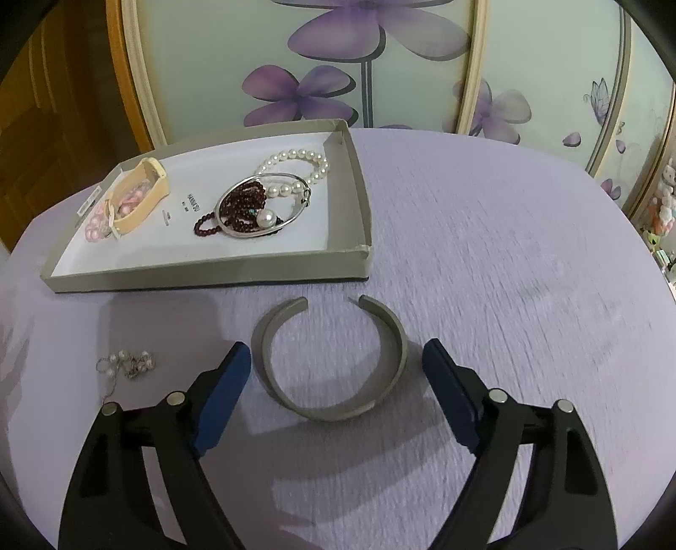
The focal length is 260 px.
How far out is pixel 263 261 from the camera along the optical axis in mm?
125

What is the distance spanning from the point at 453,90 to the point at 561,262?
58.6 cm

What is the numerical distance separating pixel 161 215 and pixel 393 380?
0.223 m

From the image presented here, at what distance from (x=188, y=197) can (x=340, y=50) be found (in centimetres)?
49.9

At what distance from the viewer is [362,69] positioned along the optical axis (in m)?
0.460

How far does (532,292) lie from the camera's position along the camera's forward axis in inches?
5.43

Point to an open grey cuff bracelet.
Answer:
(330, 372)

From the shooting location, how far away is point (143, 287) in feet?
0.445

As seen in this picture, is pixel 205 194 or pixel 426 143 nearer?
pixel 205 194

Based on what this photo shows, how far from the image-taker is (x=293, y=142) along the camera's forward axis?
0.811 feet

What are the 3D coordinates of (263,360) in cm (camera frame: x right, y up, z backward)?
(-3.5, -4.0, -11.5)

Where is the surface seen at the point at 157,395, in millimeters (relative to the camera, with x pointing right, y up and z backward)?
(-95, -63, -102)

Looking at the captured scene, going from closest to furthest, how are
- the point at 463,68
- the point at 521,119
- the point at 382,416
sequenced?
the point at 382,416 → the point at 463,68 → the point at 521,119

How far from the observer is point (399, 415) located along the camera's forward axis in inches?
4.00

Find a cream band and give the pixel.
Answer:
(144, 199)

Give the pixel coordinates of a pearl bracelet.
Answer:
[296, 167]

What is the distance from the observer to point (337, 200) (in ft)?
0.610

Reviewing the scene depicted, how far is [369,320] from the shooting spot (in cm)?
13.1

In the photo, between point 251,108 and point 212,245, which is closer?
point 212,245

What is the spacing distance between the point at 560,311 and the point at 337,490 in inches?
6.78

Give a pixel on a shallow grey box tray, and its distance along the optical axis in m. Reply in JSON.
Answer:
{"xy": [203, 277], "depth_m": 0.132}
